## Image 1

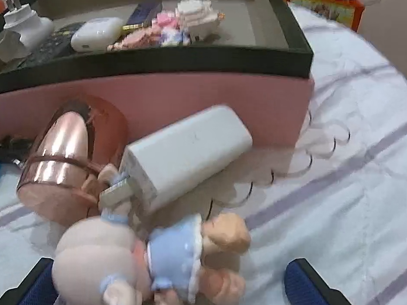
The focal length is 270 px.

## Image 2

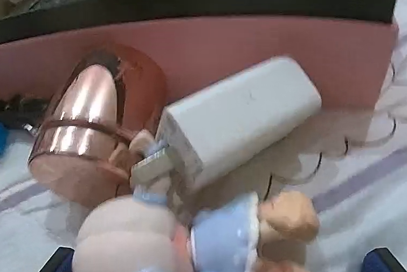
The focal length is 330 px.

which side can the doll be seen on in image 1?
left

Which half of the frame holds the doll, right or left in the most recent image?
left

